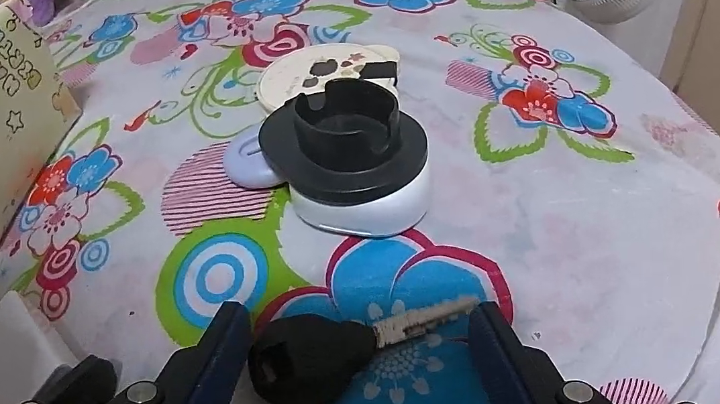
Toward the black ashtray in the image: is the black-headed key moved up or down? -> up
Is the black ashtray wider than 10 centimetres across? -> no
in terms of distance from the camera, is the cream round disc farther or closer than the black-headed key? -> farther
